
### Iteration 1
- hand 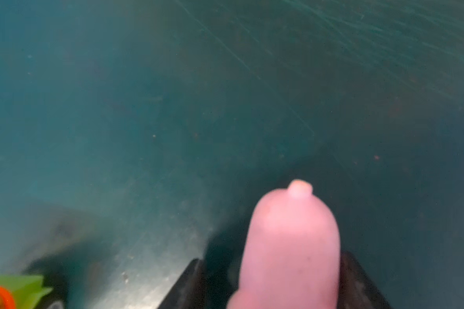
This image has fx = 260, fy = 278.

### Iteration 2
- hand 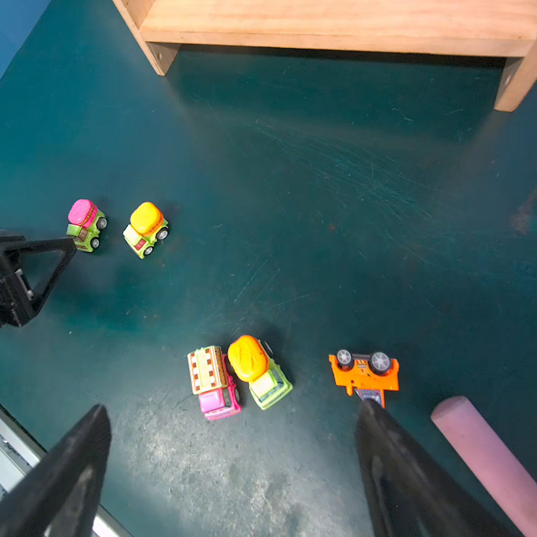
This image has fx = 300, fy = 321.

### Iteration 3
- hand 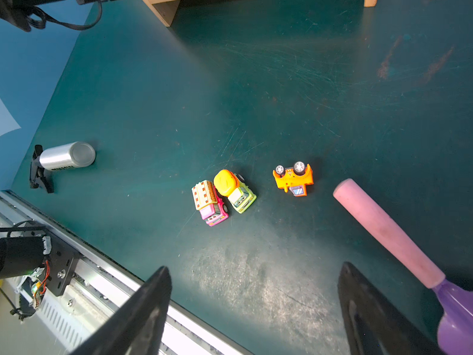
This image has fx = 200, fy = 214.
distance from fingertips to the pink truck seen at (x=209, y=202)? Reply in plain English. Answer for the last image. Distance from the fingertips to the pink truck seen at (x=209, y=202): 6.5 inches.
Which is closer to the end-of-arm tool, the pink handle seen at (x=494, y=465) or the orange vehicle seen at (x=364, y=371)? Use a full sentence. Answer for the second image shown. Between the pink handle seen at (x=494, y=465) and the orange vehicle seen at (x=364, y=371), the closer to the fingers is the orange vehicle.
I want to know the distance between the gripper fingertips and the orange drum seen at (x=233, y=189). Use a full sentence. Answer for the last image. The Euclidean distance from the gripper fingertips to the orange drum seen at (x=233, y=189) is 6.0 inches.
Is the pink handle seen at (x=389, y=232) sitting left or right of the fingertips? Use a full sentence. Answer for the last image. To reach the pink handle seen at (x=389, y=232), the hand has to go right.
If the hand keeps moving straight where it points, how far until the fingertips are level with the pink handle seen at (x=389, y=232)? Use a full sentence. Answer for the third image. The fingertips would draw even with the pink handle seen at (x=389, y=232) after a forward move of 2.8 inches.
